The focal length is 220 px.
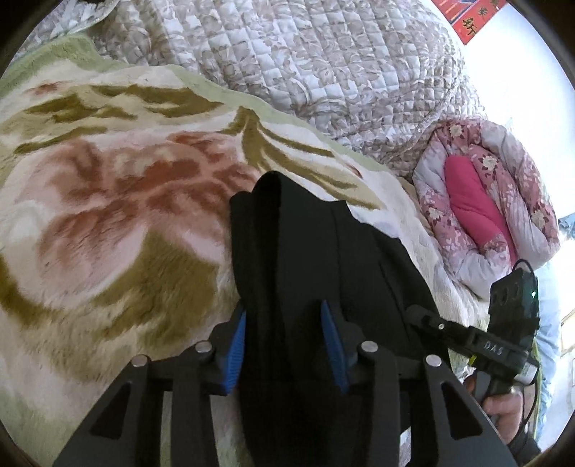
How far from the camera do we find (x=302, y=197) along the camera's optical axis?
145 mm

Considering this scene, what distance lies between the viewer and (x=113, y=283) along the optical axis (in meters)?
0.091

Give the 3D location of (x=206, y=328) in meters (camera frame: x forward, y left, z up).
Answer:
(0.104, 0.040, -0.042)

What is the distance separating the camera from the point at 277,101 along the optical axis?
1.165 ft

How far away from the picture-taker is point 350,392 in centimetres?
6.1

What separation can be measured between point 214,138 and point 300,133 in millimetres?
155

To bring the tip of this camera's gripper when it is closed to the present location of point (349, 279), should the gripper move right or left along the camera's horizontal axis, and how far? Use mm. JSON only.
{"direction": "right", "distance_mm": 49}

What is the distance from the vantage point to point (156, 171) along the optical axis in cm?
14.5

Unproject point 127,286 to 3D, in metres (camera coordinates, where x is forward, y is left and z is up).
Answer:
(0.094, 0.083, -0.021)

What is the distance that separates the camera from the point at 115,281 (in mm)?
92

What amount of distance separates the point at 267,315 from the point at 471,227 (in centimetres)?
56.3

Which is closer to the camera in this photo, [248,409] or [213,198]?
[248,409]

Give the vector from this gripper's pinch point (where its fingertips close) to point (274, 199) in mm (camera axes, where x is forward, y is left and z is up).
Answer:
(11, 6, 66)

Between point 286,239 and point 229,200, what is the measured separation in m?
0.065

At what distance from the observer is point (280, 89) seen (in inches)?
13.26

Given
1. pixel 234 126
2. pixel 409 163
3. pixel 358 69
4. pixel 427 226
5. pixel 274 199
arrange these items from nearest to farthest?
pixel 274 199, pixel 234 126, pixel 358 69, pixel 427 226, pixel 409 163

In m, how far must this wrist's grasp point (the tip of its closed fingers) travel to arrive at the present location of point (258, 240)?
0.042

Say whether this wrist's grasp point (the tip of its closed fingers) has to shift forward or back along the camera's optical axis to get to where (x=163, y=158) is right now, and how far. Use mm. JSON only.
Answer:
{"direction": "forward", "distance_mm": 26}

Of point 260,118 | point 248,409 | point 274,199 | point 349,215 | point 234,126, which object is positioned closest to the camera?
point 248,409

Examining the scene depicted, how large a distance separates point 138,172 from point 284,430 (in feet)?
0.636

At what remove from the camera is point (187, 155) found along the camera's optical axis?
0.168 m

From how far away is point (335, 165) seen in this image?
11.81 inches

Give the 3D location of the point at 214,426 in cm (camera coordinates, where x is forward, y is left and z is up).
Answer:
(7.5, 3.3, -8.6)

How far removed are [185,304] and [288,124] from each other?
0.314m

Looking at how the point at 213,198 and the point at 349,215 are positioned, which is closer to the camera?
the point at 213,198

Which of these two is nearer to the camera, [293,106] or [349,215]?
[349,215]

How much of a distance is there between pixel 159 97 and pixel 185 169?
137 millimetres
